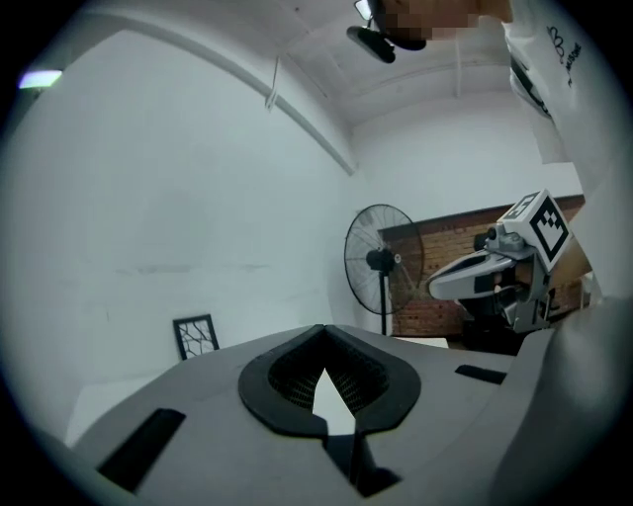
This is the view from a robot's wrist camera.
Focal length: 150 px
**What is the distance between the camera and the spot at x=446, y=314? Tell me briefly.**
4.1 ft, roughly.

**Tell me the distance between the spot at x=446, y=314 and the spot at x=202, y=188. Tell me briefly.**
Around 7.0 ft, point to point.

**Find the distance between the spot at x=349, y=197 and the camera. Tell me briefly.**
I'd estimate 4.9 ft.

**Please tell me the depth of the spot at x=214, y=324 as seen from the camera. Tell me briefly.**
It's about 1.2 ft away.

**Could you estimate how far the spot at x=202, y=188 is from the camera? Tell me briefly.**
Estimated at 1.3 ft.

